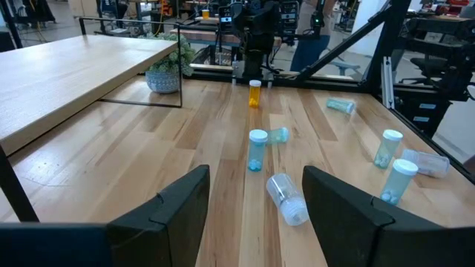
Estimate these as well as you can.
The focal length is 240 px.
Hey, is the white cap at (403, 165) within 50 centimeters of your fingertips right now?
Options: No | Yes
Yes
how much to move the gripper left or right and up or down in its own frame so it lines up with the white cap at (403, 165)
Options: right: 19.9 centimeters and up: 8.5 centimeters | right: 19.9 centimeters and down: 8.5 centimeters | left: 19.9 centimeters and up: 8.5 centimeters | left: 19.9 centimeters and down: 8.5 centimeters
right: 19.9 centimeters and down: 8.5 centimeters
